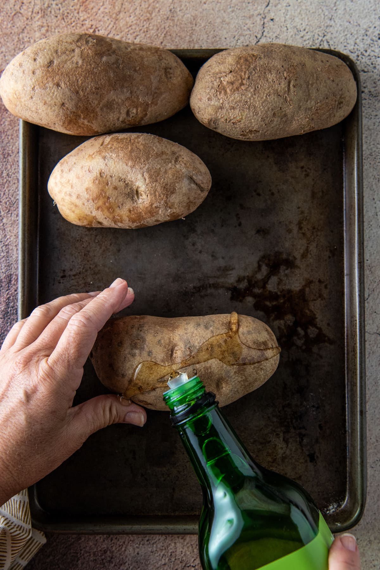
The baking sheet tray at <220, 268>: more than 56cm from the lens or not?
no
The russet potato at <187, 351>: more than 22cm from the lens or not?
yes
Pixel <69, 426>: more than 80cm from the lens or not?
no
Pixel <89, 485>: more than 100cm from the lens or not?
no
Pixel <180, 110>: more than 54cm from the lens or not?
no
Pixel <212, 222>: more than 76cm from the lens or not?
no
